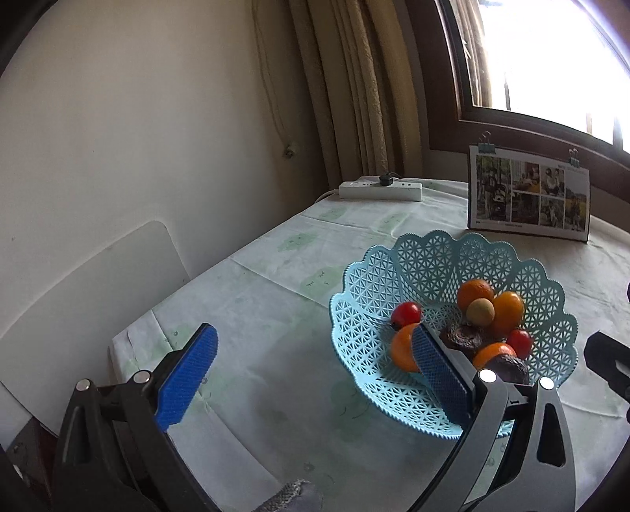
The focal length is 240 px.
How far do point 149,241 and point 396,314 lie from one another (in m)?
0.58

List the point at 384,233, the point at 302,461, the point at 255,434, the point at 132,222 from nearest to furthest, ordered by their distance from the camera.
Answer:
1. the point at 302,461
2. the point at 255,434
3. the point at 384,233
4. the point at 132,222

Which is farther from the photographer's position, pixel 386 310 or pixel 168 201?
pixel 168 201

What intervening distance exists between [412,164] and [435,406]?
0.78 meters

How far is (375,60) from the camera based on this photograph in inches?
21.79

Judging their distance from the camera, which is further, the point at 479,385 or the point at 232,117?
the point at 232,117

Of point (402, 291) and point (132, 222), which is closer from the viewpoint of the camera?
point (402, 291)

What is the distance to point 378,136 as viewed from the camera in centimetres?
67.5

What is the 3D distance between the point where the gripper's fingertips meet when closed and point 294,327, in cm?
11.4

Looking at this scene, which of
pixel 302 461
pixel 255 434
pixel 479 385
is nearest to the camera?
pixel 479 385

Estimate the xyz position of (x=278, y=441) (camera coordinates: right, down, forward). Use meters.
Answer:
(-0.025, 0.134, 0.140)

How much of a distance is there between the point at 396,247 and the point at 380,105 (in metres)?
0.63

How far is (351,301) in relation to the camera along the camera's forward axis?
201 millimetres

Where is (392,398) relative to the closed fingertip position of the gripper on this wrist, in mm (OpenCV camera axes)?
(53, 58, 5)

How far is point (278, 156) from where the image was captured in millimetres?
750

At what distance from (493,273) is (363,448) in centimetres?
21.0

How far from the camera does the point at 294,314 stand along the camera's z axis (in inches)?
10.06

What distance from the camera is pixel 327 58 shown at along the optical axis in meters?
0.61

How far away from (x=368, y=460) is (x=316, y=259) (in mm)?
262

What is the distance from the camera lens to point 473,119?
63.5 centimetres

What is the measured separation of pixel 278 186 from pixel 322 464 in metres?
0.78

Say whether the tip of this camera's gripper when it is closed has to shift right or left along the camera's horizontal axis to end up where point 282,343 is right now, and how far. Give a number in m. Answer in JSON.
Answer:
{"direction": "left", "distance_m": 0.029}

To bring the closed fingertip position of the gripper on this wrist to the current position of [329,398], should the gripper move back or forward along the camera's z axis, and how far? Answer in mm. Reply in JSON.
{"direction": "forward", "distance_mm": 36}

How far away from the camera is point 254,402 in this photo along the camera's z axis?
0.17m

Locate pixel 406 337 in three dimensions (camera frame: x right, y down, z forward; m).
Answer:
(0.070, 0.059, 0.165)

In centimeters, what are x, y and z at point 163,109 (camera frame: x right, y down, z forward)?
(-37.9, -37.9, 44.1)

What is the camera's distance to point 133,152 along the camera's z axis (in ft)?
1.39
